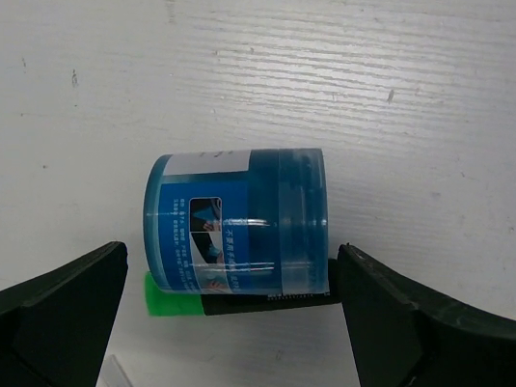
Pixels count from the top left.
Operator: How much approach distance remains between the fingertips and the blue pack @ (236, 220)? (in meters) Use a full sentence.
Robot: Looking down the gripper's axis, the fingertips are behind the blue pack @ (236, 220) by 0.005 m.
